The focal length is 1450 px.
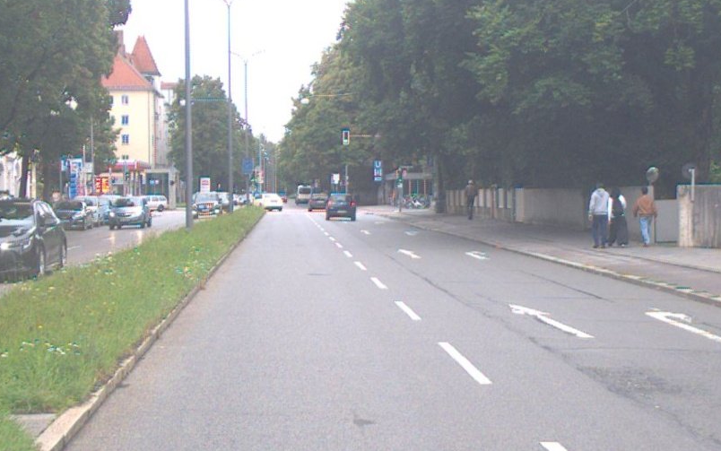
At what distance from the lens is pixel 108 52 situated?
68074mm

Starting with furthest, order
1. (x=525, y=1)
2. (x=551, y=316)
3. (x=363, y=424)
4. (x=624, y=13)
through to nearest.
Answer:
(x=525, y=1) → (x=624, y=13) → (x=551, y=316) → (x=363, y=424)

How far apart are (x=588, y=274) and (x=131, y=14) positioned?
5089cm

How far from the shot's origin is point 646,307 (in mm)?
20774

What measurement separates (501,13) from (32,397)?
34077mm

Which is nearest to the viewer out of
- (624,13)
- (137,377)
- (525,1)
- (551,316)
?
(137,377)

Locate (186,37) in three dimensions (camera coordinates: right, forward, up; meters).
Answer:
(-4.34, 35.86, 4.46)

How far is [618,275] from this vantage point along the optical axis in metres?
29.2

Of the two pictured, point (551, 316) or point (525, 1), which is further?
point (525, 1)

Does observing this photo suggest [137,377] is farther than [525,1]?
No

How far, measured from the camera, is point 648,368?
1313 cm

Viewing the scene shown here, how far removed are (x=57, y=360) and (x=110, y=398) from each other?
1.85ft

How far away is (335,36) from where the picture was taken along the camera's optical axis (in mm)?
56820

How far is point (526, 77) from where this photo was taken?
42.9 m

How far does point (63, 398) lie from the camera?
9.63 metres

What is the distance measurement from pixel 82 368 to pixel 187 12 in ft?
85.9

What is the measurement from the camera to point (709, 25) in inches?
1659

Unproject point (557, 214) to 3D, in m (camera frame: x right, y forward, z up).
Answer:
(7.64, 56.60, 0.40)

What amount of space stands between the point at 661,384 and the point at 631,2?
3209 cm

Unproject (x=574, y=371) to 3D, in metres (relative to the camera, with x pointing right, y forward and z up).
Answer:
(1.89, 12.90, -1.23)

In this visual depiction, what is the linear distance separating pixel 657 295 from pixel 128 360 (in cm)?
1334

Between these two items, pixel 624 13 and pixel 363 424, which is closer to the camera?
pixel 363 424

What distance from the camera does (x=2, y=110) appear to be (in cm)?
5622
